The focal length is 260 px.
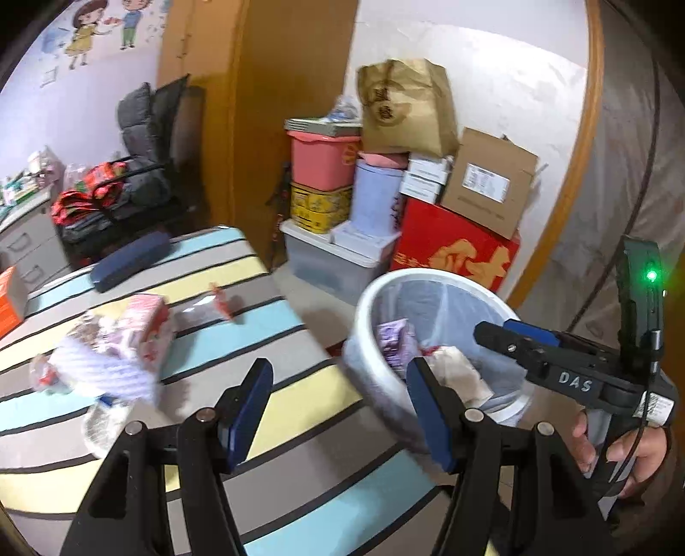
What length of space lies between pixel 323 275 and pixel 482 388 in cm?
82.7

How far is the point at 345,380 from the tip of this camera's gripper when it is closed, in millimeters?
110

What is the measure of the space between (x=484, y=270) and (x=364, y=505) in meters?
0.793

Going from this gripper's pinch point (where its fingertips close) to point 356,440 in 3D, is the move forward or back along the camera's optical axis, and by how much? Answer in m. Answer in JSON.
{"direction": "forward", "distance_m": 0.058}

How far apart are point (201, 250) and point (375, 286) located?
0.262 metres

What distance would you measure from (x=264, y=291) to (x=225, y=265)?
0.264 ft

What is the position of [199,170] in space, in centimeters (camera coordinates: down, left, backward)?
(-46.0, 51.0, -79.1)

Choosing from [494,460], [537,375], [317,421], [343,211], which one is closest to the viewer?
[494,460]

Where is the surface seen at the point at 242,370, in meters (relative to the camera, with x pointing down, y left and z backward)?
(0.069, 0.087, -0.223)

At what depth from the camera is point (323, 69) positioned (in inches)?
28.48

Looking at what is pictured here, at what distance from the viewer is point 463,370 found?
0.279 meters

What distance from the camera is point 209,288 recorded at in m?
0.301

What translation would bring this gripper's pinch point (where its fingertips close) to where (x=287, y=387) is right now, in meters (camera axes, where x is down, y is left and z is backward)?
(0.046, 0.044, -0.088)

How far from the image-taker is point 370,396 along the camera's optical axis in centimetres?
25.6

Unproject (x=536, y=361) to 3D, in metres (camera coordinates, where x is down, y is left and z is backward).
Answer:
(0.038, -0.112, -0.115)

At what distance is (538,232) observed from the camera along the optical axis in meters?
0.700

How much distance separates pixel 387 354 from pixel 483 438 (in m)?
0.251

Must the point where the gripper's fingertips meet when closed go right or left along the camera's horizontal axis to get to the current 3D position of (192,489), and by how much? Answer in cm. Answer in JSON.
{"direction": "left", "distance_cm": 3.4}

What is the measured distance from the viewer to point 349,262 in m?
0.914

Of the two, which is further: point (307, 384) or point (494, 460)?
point (307, 384)

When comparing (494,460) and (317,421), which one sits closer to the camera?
(494,460)

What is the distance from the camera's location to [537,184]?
0.629 metres

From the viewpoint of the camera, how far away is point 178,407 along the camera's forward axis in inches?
7.12

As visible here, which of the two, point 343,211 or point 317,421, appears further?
point 343,211

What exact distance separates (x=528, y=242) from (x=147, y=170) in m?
1.265

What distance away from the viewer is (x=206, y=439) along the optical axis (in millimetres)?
62

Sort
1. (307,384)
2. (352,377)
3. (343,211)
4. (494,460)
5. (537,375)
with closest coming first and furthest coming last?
1. (494,460)
2. (537,375)
3. (307,384)
4. (352,377)
5. (343,211)
